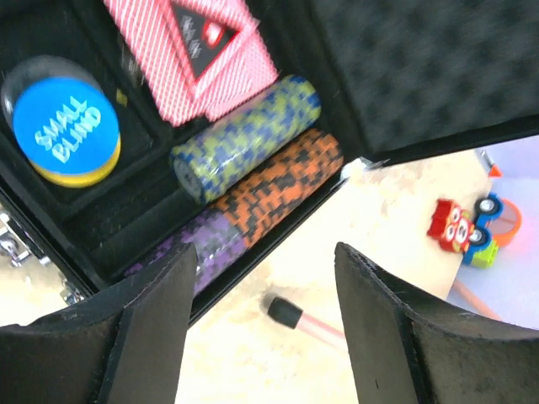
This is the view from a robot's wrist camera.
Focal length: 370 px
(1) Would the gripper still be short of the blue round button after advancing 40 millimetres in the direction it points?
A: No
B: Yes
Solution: B: Yes
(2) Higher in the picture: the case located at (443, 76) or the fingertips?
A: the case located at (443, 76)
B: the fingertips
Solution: A: the case located at (443, 76)
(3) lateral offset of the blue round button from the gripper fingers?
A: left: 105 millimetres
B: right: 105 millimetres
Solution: A: left: 105 millimetres
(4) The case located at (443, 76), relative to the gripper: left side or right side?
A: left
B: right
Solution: B: right
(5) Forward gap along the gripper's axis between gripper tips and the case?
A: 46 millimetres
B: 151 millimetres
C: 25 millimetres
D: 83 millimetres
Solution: B: 151 millimetres
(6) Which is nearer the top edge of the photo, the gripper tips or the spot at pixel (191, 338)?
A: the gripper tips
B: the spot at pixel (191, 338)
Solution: A: the gripper tips
